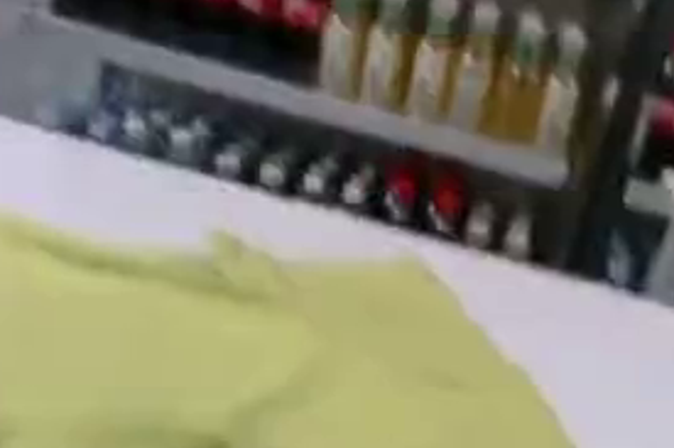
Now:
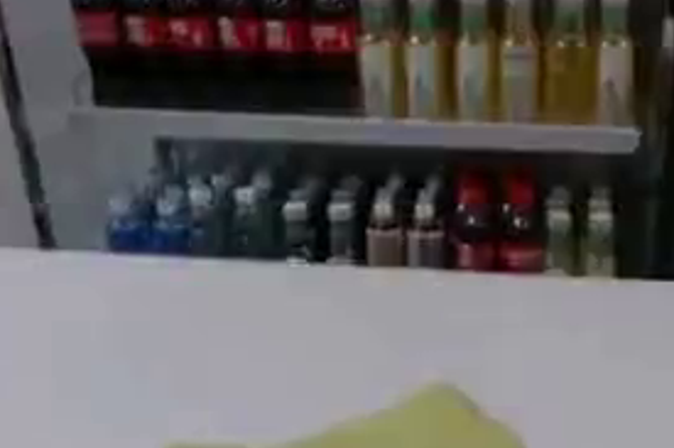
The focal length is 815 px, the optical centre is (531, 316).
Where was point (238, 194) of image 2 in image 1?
[175, 135]
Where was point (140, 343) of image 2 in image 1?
[75, 214]
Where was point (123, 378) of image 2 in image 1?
[55, 237]
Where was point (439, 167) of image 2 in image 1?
[375, 157]
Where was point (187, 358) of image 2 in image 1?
[118, 236]
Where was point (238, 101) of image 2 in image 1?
[196, 46]
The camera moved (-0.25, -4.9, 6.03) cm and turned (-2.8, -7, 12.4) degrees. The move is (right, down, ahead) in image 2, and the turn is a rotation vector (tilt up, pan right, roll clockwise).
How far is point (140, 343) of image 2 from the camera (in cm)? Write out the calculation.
Match in image 1: (75, 214)
Lens distortion: small
With the camera's turn undone = (75, 214) rotated by (2.8, 7, -12.4) degrees = (181, 266)
Parallax in y = 266 - 343 = -77 px
Pixels from centre = 266 - 316 = -50 px
Depth = (focal length * move down - pixels from centre * move ahead) / parallax = (815 * (-4.9) - (-50) * 6.03) / (-77) = (-3993.5 - (-301.5)) / (-77) = -3692 / (-77) = 47.9 cm
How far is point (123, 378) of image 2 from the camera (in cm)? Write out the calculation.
Match in image 1: (55, 237)
Lens distortion: small
With the camera's turn undone = (55, 237) rotated by (2.8, 7, -12.4) degrees = (169, 291)
Parallax in y = 291 - 378 = -87 px
Pixels from centre = 291 - 316 = -25 px
Depth = (focal length * move down - pixels from centre * move ahead) / parallax = (815 * (-4.9) - (-25) * 6.03) / (-87) = (-3993.5 - (-150.75)) / (-87) = -3842.75 / (-87) = 44.2 cm
